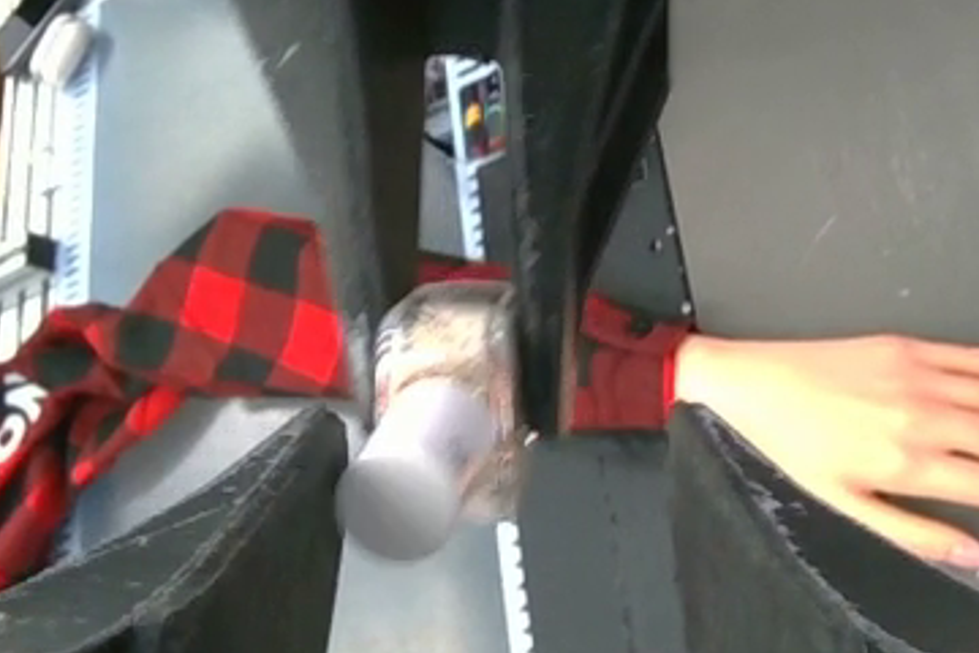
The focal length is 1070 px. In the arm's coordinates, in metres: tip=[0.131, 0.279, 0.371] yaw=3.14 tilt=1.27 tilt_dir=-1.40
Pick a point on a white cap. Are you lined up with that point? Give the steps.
White cap: pixel (403, 488)
Spot straight below the gripper: (506, 431)
Error right in the image ≈ -0.004 m
Error up in the image ≈ -0.010 m
Image right, in the arm's axes = (cos(yaw), sin(yaw)) = (cos(3.14), sin(3.14)) = (-1.000, 0.002)
Image up, in the arm's axes = (-sin(yaw), cos(yaw)) = (-0.002, -1.000)
Move = error right × image right + error up × image up = -0.004 × (-1.000, 0.002) + (-0.010) × (-0.002, -1.000) = (0.004, 0.010) m
Goal = tip + move = (0.131, 0.279) + (0.004, 0.010) = (0.135, 0.289) m
Length of the move = √(0.004² + 0.010²) = 0.011 m
Lined up (within 0.02 m)? 0.011 < 0.02, so yes
